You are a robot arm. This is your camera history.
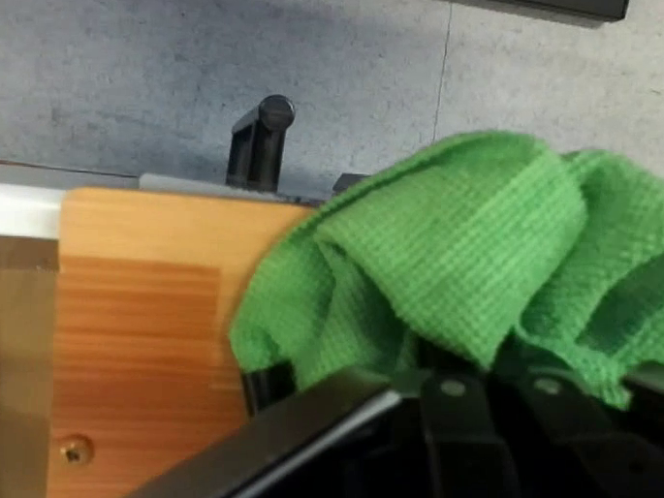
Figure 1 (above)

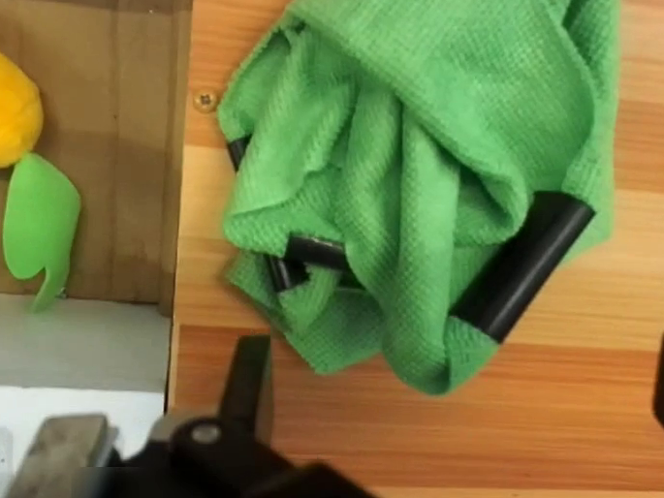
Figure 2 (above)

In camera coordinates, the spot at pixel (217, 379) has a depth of 9.8 inches.
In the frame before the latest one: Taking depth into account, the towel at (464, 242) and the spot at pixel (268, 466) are 2.4 inches apart.
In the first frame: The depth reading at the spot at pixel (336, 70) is 29.2 inches.
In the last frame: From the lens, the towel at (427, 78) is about 8.0 inches away.
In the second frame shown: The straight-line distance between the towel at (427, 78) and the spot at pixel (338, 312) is 3.2 inches.
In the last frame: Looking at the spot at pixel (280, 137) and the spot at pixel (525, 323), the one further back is the spot at pixel (525, 323).
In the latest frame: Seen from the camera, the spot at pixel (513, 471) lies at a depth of 10.8 inches.
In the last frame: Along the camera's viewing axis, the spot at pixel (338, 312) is 9.3 inches out.
